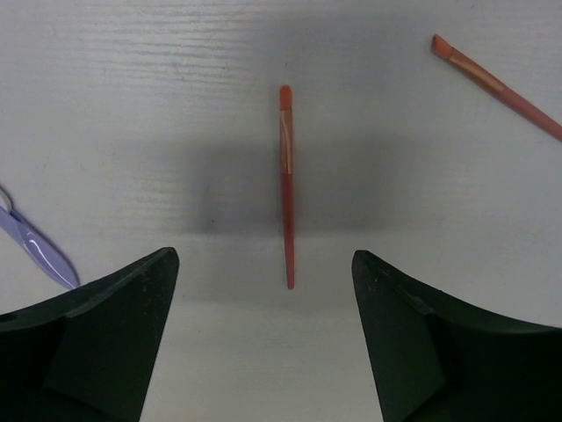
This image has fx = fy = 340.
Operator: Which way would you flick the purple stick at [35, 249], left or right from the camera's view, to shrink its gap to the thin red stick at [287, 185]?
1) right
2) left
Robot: 1)
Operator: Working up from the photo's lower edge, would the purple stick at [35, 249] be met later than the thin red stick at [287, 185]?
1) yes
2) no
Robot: 2)
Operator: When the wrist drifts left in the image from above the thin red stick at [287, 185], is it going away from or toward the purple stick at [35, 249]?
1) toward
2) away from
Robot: 1)
